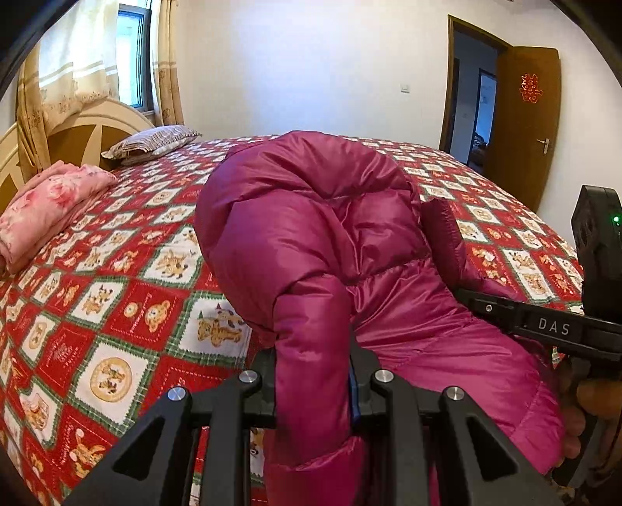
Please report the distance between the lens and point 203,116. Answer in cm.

About 176.6 cm.

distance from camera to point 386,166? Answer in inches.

About 7.0 in.

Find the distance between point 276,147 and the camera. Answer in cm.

About 14.5 cm.

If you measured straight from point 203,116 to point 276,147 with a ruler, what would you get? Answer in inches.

About 92.2 in.

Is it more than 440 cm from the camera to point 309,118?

No.

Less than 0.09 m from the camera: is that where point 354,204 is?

No.

